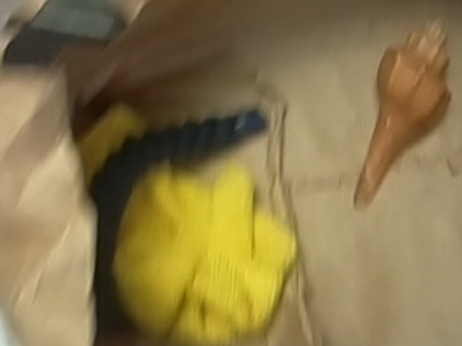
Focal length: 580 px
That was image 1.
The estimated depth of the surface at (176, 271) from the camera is 23.9 cm.
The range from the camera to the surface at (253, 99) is 26.5 cm.
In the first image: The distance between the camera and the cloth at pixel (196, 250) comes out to 24.1 cm.
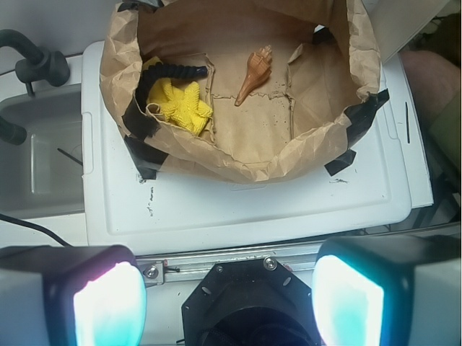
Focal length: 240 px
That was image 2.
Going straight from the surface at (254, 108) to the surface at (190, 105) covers 7.9 cm.
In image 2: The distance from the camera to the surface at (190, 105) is 28.5 cm.
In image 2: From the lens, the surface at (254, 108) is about 29.8 cm away.
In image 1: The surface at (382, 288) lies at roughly 24.6 cm from the camera.
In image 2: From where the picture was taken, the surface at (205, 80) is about 30.2 cm away.
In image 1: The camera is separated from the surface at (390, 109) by 25.3 cm.
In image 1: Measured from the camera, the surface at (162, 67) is 26.9 cm away.
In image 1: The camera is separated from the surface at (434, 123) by 25.5 cm.
